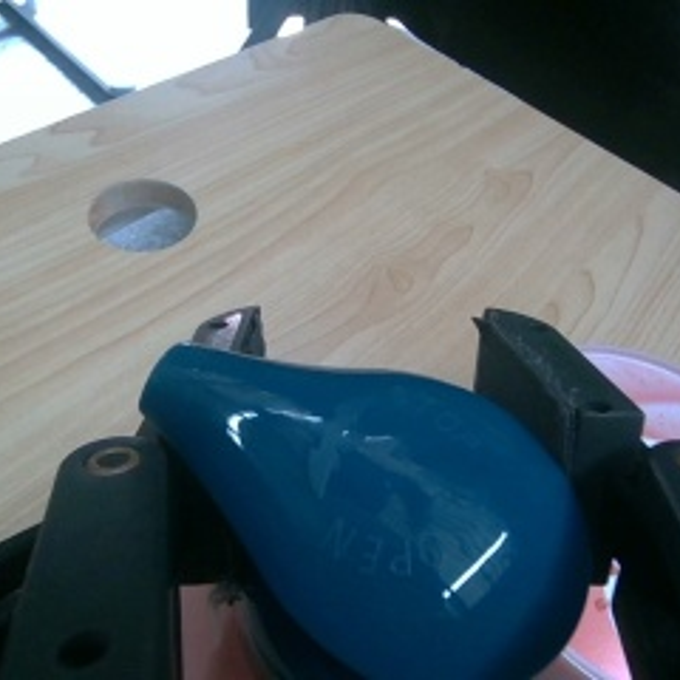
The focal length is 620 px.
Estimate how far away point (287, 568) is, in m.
0.072
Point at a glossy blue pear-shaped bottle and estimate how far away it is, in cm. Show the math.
Pixel: (392, 494)
Edges: (217, 502), (588, 551)
Size in pixels = √((588 - 217)² + (551 - 502)²) = 374 px
Real size ≈ 4.6 cm
Distance = focal length × real size / size in pixels = 620 × 4.6 / 374 = 7.6 cm
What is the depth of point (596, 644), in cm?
11.6
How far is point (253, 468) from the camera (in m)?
0.076
